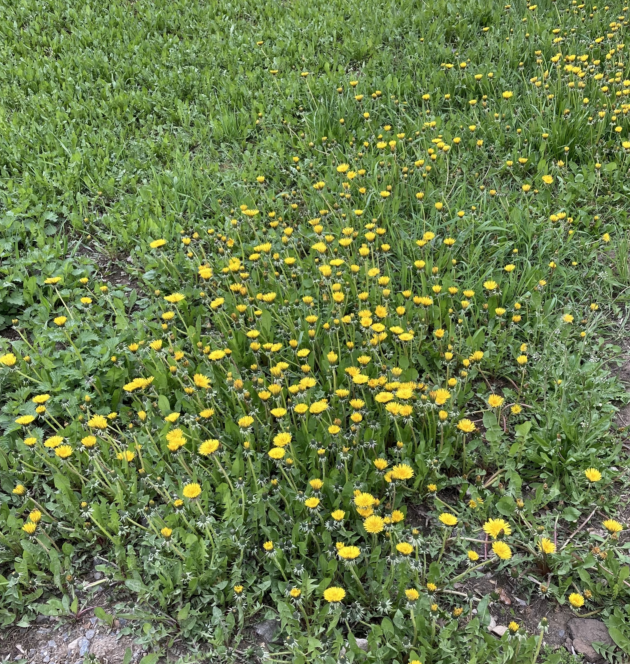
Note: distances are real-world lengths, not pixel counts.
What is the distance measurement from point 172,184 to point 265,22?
3341mm

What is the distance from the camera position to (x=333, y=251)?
3439 mm

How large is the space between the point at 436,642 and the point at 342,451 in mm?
751

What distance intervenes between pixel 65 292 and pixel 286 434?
1831 mm

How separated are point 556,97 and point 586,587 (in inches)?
136

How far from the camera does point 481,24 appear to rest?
5846mm

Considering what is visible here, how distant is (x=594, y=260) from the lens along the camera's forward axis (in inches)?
134

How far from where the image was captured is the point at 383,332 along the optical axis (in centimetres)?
273

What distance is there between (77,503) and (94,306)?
1.30 metres

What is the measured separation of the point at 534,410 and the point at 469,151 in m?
2.18

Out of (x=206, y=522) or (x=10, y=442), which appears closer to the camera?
(x=206, y=522)

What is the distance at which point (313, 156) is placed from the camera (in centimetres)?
436

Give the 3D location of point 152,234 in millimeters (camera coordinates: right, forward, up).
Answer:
(-1060, 3896, 636)

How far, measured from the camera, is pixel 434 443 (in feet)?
8.43

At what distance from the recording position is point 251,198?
155 inches

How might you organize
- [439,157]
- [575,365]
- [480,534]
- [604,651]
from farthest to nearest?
[439,157]
[575,365]
[480,534]
[604,651]

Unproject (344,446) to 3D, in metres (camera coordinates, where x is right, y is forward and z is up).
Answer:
(0.12, 2.36, -0.45)

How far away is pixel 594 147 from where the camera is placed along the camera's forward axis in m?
3.89

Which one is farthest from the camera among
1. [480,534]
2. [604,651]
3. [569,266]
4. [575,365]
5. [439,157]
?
[439,157]

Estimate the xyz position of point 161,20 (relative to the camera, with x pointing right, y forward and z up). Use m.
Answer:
(-1.74, 6.71, 3.53)

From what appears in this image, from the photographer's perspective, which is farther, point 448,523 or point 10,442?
point 10,442

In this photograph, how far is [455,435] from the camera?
2.53 m

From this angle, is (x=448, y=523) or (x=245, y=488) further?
(x=245, y=488)
